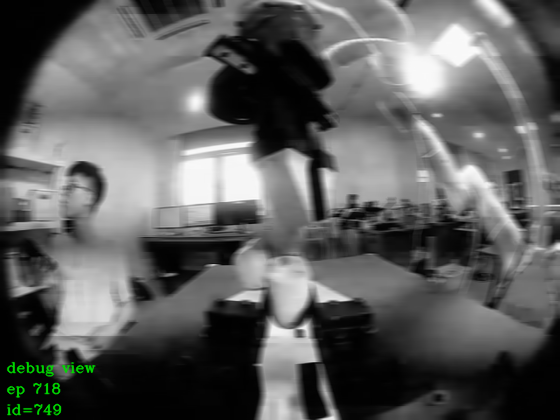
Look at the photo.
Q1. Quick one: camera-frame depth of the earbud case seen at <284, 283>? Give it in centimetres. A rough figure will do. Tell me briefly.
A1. Approximately 9 centimetres.

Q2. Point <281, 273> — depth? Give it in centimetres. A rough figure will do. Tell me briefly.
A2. I'd say 10 centimetres.

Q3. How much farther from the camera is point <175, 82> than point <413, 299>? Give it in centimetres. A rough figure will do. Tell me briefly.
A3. Close to 123 centimetres.

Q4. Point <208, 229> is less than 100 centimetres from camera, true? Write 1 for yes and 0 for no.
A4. 0

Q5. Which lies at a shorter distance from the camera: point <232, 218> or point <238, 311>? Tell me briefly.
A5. Going with point <238, 311>.

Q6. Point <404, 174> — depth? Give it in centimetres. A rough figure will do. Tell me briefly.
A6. Approximately 264 centimetres.

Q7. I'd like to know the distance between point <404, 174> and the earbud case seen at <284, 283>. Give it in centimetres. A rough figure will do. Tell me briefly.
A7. About 332 centimetres apart.

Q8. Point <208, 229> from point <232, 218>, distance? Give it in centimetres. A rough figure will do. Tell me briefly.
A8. Estimated: 36 centimetres.

